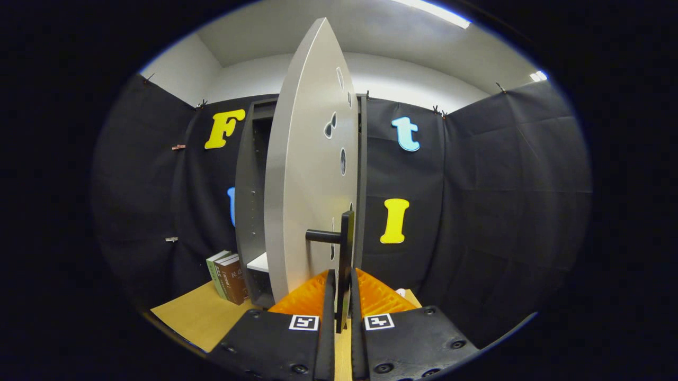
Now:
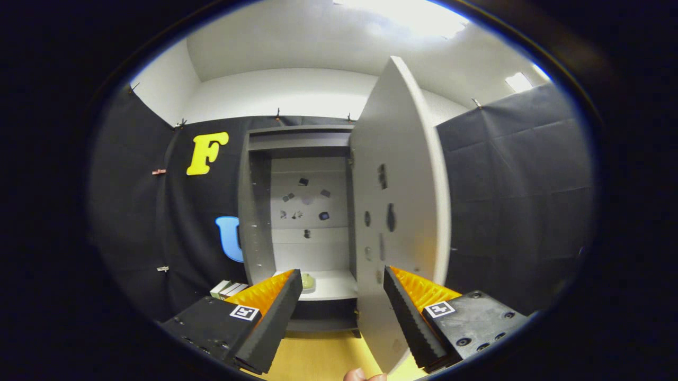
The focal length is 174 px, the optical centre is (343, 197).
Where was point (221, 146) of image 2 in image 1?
[238, 121]
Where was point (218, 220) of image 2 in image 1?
[229, 191]
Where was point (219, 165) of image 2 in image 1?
[234, 139]
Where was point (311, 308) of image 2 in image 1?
hidden
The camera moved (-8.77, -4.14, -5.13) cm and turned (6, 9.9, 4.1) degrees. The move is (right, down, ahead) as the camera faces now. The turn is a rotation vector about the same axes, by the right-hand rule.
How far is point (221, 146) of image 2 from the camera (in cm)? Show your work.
Match in image 1: (238, 121)
Lens distortion: too large to triangulate
Depth by eye ≈ 72.8 cm
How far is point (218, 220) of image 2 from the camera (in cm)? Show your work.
Match in image 1: (229, 191)
Lens distortion: too large to triangulate
Depth by eye ≈ 68.4 cm
